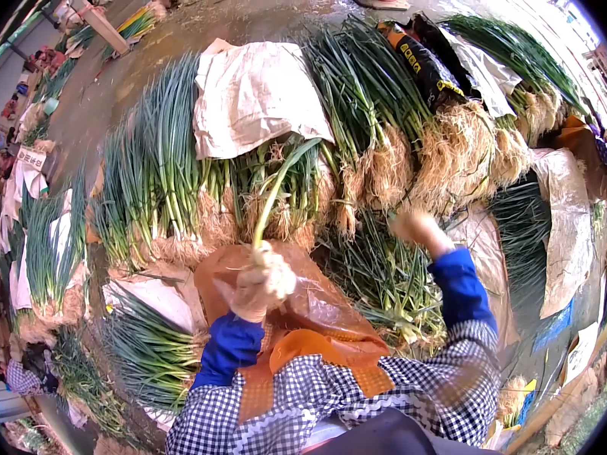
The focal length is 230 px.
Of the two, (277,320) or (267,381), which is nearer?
(267,381)

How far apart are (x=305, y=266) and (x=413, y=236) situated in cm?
25.6

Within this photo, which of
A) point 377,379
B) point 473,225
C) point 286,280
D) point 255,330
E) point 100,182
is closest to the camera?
point 377,379

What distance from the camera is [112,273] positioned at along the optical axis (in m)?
0.792

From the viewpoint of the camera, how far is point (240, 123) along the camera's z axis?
56.6 cm

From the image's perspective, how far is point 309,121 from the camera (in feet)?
1.747

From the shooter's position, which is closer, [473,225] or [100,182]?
[473,225]

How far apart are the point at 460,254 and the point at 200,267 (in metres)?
0.614

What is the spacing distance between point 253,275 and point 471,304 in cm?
40.4

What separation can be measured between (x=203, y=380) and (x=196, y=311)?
2.019 ft

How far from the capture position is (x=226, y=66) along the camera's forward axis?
62.8 centimetres

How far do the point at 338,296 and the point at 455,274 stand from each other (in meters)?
0.281

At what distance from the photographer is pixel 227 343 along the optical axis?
36.1 centimetres

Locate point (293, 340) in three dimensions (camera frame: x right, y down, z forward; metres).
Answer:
(-0.017, 0.199, 0.377)

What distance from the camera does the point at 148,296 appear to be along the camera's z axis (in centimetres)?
85.0

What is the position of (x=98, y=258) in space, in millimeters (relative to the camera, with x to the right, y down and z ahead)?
(-1275, 188, 1023)

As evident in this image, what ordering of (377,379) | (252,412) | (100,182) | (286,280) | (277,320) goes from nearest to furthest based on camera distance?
1. (252,412)
2. (377,379)
3. (286,280)
4. (277,320)
5. (100,182)

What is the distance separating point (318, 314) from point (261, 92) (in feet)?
1.956

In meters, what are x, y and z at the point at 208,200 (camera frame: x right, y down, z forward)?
(-0.258, -0.074, 0.598)

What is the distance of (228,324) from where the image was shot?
0.384 m

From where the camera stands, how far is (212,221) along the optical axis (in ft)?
1.974

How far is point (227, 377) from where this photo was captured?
0.340 m
